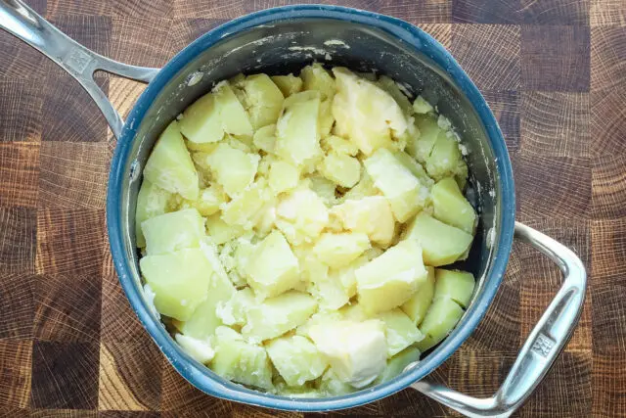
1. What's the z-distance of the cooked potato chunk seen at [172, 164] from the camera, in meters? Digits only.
0.593
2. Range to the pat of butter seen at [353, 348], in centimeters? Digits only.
56.6
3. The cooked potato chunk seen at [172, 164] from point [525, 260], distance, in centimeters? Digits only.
23.1
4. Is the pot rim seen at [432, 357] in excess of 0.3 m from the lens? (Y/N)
Y
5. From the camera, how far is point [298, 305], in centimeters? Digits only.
59.6
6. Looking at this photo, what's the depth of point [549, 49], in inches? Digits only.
26.1
